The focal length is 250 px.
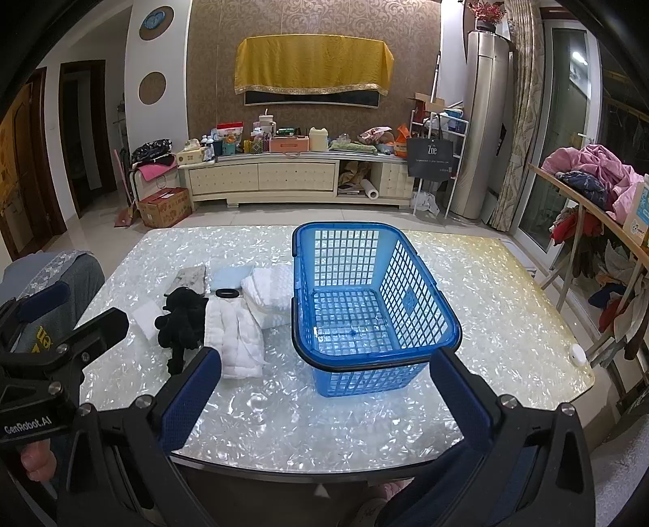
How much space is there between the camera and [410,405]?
0.980ft

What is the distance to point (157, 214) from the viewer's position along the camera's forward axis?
1394 millimetres

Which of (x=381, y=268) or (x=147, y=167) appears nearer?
(x=381, y=268)

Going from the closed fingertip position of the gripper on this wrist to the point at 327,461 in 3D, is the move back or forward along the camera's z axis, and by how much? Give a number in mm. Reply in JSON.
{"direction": "forward", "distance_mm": 109}

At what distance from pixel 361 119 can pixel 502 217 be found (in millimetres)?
1442

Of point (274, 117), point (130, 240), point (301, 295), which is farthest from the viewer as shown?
point (274, 117)

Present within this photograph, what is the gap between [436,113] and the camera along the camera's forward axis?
4.342 ft

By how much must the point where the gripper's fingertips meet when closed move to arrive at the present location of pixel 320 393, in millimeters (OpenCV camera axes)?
(-8, 118, 175)

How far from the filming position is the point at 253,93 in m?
1.457

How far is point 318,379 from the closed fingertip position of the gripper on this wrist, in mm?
177

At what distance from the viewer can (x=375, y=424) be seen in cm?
27.8

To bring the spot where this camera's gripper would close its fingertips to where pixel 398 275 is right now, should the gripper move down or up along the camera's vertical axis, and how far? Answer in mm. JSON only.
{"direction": "up", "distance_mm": 39}

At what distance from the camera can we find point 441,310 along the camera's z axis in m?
0.274

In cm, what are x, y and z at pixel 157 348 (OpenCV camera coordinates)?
(-28.2, 12.2, 33.7)

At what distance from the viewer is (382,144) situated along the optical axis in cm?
162.7

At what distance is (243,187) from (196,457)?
173.1 centimetres

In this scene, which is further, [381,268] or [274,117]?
[274,117]

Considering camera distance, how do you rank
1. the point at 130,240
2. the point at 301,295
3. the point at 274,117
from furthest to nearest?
1. the point at 274,117
2. the point at 130,240
3. the point at 301,295

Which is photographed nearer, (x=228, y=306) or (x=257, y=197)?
(x=228, y=306)

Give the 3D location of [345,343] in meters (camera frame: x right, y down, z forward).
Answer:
(0.031, 0.105, 0.378)

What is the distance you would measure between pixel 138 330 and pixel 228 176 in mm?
1508

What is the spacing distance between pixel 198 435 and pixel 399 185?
1.900 m

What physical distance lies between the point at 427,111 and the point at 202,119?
178.3 cm

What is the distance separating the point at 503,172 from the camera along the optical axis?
1.629 m

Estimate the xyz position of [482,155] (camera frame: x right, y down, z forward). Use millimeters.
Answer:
(1247, -963, 1510)

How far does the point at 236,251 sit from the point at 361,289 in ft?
1.007

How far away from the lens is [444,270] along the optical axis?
55.0 cm
